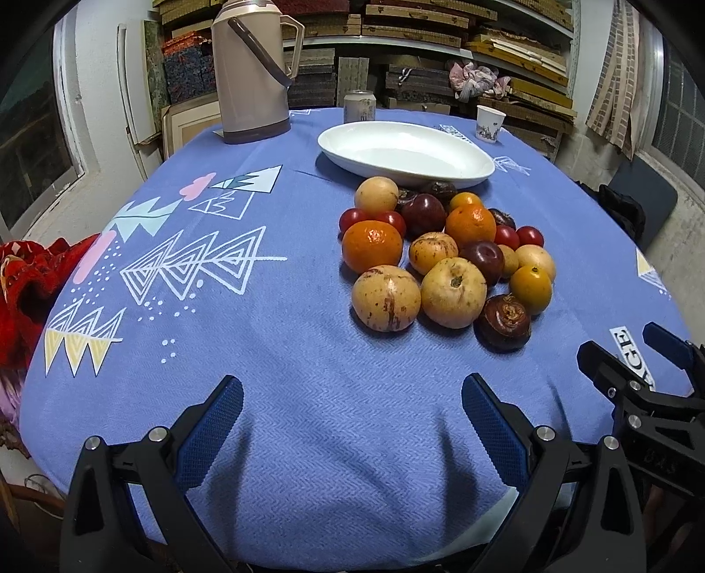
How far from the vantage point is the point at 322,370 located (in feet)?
0.52

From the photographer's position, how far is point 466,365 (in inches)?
6.25

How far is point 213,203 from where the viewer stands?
291mm

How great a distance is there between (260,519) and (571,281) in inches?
12.62

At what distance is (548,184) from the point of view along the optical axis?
375 millimetres

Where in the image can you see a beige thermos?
(248, 70)

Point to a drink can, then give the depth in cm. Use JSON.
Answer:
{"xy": [359, 105], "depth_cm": 42.3}

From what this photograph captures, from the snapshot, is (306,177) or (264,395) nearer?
(264,395)

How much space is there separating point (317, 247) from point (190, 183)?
28.7 centimetres

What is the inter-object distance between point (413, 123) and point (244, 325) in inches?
24.44

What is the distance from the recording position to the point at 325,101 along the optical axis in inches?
46.70

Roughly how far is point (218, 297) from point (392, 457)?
16.6 centimetres

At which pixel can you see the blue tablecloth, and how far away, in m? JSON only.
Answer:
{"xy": [273, 335], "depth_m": 0.172}

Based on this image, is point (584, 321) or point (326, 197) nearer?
point (584, 321)

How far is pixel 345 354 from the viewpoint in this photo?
0.17m

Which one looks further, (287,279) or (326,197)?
(326,197)

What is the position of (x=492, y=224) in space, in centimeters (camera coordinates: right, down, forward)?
(12.1, -6.6, 20.7)

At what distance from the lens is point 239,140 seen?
18.18 inches

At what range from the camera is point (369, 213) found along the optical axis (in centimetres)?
23.6

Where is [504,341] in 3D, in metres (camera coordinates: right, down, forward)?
(0.099, 0.027, 0.158)
